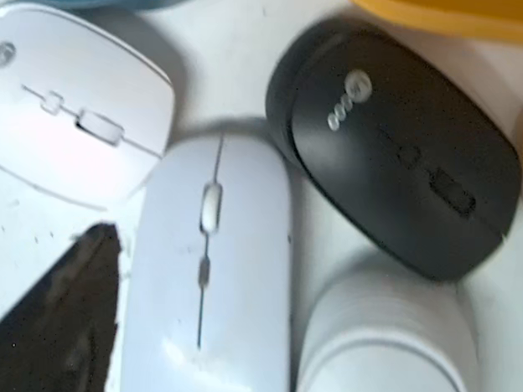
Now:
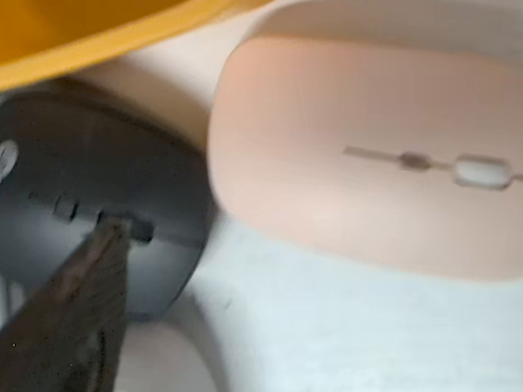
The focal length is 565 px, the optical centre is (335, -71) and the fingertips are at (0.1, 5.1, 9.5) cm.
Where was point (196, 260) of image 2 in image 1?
[493, 248]
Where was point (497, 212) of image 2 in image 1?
out of view
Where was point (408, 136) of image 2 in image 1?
out of view
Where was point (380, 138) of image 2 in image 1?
out of view
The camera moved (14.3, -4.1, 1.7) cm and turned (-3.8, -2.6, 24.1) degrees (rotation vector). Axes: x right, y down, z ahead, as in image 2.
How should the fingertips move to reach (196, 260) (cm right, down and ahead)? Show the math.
Match in image 1: (493, 248)
Lens distortion: small
With the camera's turn undone = (493, 248) rotated by (3.8, 2.6, -24.1) degrees = (623, 112)
Shift in x = 623 - 196 = 427 px
Pixels from centre = 623 - 335 = 288 px
Depth = (focal length * move right - pixels from centre * move ahead) / shift = (565 * 14.3 - 288 * 1.7) / 427 = (8079.5 - 489.6) / 427 = 7589.9 / 427 = 17.8 cm
Right of the camera ≈ -4.4 cm
Down from the camera ≈ 9.7 cm
Offset = (right, down, depth) - fingertips = (-4.4, 9.7, 17.8) - (0.1, 5.1, 9.5) = (-4.5, 4.6, 8.3) cm
If I closed now, would that point be between the fingertips? no
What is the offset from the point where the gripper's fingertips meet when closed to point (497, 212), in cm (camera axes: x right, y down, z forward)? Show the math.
Match in image 1: out of view, so can't triangulate
Depth by eye ≈ 15.2 cm
Right of the camera ≈ 4.4 cm
Down from the camera ≈ 7.1 cm
Offset = (right, down, depth) - fingertips = (4.4, 7.1, 15.2) - (0.1, 5.1, 9.5) = (4.3, 2.0, 5.7) cm
If I closed now, would that point be between the fingertips? no
